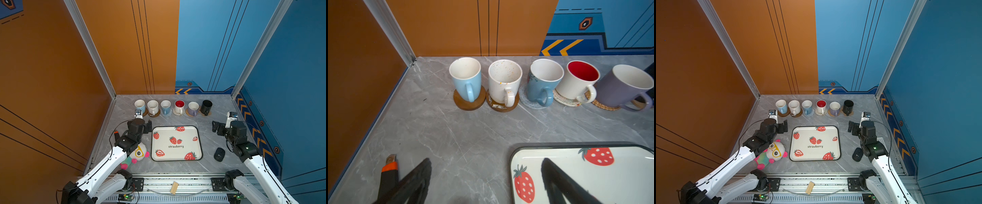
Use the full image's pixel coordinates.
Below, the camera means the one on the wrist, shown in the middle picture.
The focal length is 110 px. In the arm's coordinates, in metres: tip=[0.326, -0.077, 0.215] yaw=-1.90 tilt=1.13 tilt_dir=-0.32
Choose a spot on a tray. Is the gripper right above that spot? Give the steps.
Tray: pixel (531, 155)
Spot straight below the gripper: (486, 184)
Error right in the image ≈ 0.109 m
Error up in the image ≈ 0.053 m
Image right, in the arm's axes = (cos(yaw), sin(yaw)) = (cos(-1.90), sin(-1.90)) = (-0.323, -0.946)
Image up, in the arm's axes = (-sin(yaw), cos(yaw)) = (0.946, -0.323)
Move = error right × image right + error up × image up = 0.109 × (-0.323, -0.946) + 0.053 × (0.946, -0.323) = (0.015, -0.120) m
New position = tip + move = (0.326, -0.077) + (0.015, -0.120) = (0.341, -0.197) m
Distance to move = √(0.015² + (-0.120)²) = 0.121 m
Lined up (within 0.02 m)? 0.121 ≥ 0.02, so no
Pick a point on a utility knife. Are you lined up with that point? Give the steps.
Utility knife: pixel (388, 169)
Spot straight below the gripper: (486, 184)
Error right in the image ≈ -0.224 m
Error up in the image ≈ 0.027 m
Image right, in the arm's axes = (cos(yaw), sin(yaw)) = (cos(-1.90), sin(-1.90)) = (-0.323, -0.946)
Image up, in the arm's axes = (-sin(yaw), cos(yaw)) = (0.946, -0.323)
Move = error right × image right + error up × image up = -0.224 × (-0.323, -0.946) + 0.027 × (0.946, -0.323) = (0.098, 0.203) m
New position = tip + move = (0.326, -0.077) + (0.098, 0.203) = (0.424, 0.126) m
Distance to move = √(0.098² + 0.203²) = 0.225 m
Lined up (within 0.02 m)? 0.225 ≥ 0.02, so no
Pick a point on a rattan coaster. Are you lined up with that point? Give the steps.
Rattan coaster: pixel (603, 105)
Spot straight below the gripper: (486, 184)
Error right in the image ≈ 0.366 m
Error up in the image ≈ 0.186 m
Image right, in the arm's axes = (cos(yaw), sin(yaw)) = (cos(-1.90), sin(-1.90)) = (-0.323, -0.946)
Image up, in the arm's axes = (-sin(yaw), cos(yaw)) = (0.946, -0.323)
Move = error right × image right + error up × image up = 0.366 × (-0.323, -0.946) + 0.186 × (0.946, -0.323) = (0.058, -0.406) m
New position = tip + move = (0.326, -0.077) + (0.058, -0.406) = (0.384, -0.483) m
Distance to move = √(0.058² + (-0.406)²) = 0.410 m
Lined up (within 0.02 m)? 0.410 ≥ 0.02, so no
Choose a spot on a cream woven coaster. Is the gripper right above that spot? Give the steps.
Cream woven coaster: pixel (562, 100)
Spot straight below the gripper: (486, 184)
Error right in the image ≈ 0.246 m
Error up in the image ≈ 0.205 m
Image right, in the arm's axes = (cos(yaw), sin(yaw)) = (cos(-1.90), sin(-1.90)) = (-0.323, -0.946)
Image up, in the arm's axes = (-sin(yaw), cos(yaw)) = (0.946, -0.323)
Move = error right × image right + error up × image up = 0.246 × (-0.323, -0.946) + 0.205 × (0.946, -0.323) = (0.114, -0.299) m
New position = tip + move = (0.326, -0.077) + (0.114, -0.299) = (0.440, -0.376) m
Distance to move = √(0.114² + (-0.299)²) = 0.320 m
Lined up (within 0.02 m)? 0.320 ≥ 0.02, so no
